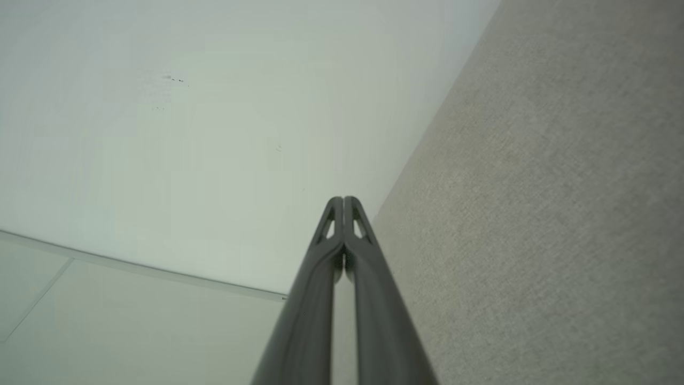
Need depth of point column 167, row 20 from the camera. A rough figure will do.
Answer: Relative to the camera, point column 167, row 20 sits at a depth of 515 mm.
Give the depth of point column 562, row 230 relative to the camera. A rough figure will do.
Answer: Point column 562, row 230 has a depth from the camera of 160 mm.
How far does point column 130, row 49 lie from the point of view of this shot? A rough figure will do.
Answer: The distance between the lens and point column 130, row 49 is 548 mm.
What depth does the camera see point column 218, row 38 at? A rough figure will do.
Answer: The camera sees point column 218, row 38 at a depth of 532 mm.
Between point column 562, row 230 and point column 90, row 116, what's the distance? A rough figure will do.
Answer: The estimated distance from point column 90, row 116 to point column 562, row 230 is 930 mm.
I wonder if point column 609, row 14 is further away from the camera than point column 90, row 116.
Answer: No.
